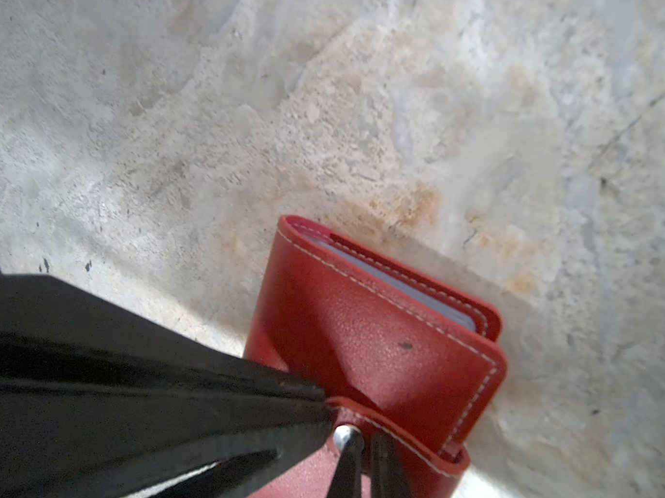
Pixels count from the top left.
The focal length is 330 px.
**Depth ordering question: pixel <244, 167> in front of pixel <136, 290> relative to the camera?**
Yes

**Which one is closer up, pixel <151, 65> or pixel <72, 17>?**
Pixel <151, 65>

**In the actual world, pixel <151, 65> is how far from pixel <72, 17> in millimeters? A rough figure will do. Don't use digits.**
Sixty millimetres

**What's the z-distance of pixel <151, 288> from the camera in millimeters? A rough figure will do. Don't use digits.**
One hundred sixty-eight millimetres

